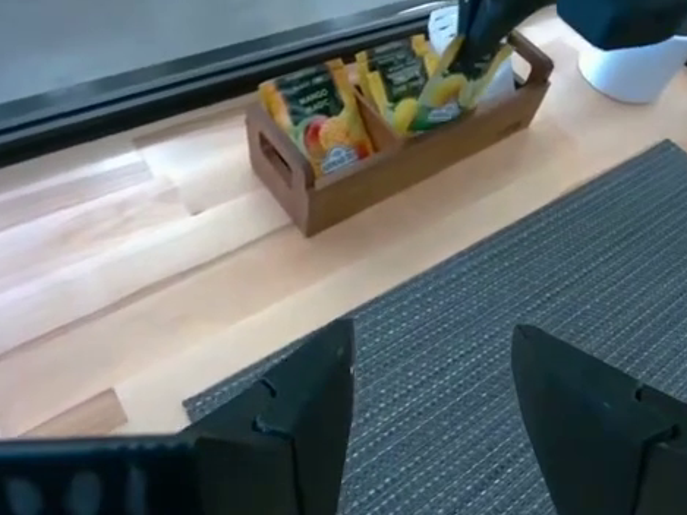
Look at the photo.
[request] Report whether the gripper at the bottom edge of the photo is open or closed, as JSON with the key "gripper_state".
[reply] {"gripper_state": "open"}
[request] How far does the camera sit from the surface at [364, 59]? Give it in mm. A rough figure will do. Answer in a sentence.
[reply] Its depth is about 349 millimetres.
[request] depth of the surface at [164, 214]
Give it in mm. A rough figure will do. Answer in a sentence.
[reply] I'd say 341 millimetres.
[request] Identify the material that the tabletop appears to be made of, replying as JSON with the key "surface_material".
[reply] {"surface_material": "wood"}
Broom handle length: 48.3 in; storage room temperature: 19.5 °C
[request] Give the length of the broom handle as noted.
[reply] 48.3 in
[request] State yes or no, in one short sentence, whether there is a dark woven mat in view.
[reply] Yes, a dark woven mat is in view.
